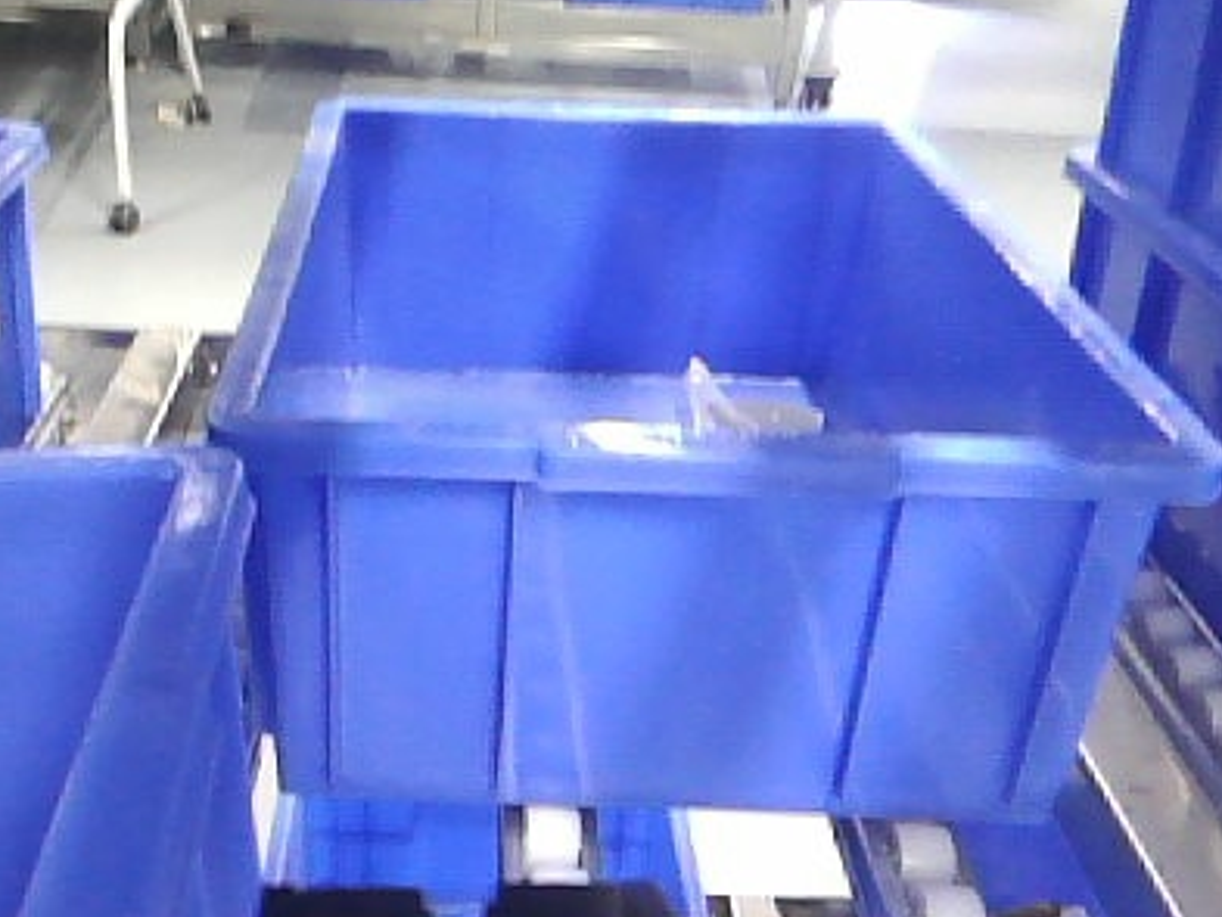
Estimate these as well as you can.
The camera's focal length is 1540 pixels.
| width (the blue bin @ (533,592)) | 33.4 centimetres |
